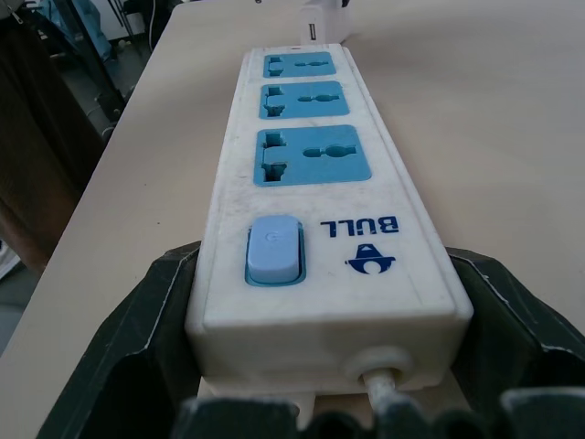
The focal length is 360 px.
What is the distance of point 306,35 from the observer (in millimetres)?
279

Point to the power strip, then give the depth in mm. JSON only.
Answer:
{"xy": [311, 184], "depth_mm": 98}

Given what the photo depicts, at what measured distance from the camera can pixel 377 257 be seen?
0.249ft

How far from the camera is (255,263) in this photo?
0.236ft

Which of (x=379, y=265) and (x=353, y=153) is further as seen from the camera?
(x=353, y=153)

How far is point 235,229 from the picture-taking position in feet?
0.28

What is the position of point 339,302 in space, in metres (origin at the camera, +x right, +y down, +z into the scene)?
(0.010, 0.016, 0.068)

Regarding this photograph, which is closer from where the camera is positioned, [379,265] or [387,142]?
[379,265]

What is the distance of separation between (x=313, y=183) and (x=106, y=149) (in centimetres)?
18.6

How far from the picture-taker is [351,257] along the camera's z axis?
0.08 m

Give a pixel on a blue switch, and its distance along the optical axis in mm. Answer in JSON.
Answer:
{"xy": [274, 249], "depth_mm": 75}

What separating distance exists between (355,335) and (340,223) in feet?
0.09

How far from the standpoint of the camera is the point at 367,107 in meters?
0.14

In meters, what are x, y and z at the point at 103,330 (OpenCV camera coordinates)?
(-0.032, 0.019, 0.062)

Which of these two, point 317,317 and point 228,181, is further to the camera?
point 228,181

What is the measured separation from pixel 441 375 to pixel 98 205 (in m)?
0.17

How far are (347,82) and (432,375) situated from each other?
120 mm

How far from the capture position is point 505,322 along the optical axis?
61 mm

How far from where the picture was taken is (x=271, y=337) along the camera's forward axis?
0.07m
